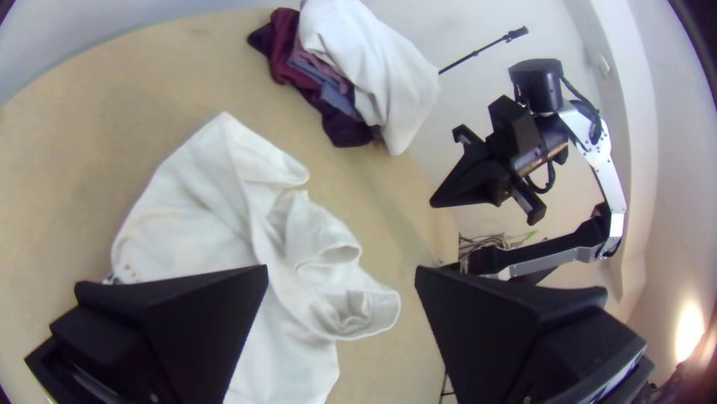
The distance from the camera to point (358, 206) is 38.6 centimeters.
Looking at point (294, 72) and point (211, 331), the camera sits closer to point (211, 331).
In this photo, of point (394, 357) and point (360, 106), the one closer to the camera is point (394, 357).
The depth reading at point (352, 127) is 41.8 centimeters.
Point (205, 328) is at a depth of 6.2 centimeters.
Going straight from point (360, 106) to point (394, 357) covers 38.8 centimeters.
